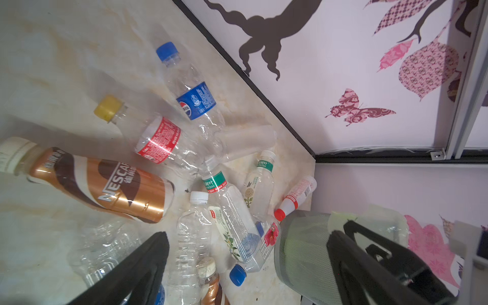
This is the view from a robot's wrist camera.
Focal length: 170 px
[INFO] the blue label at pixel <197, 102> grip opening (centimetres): 5.3
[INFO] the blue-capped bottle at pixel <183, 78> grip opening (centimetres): 5.4
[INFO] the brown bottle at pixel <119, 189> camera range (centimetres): 19.6
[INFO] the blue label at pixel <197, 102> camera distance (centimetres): 28.1
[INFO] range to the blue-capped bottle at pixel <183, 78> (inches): 10.8
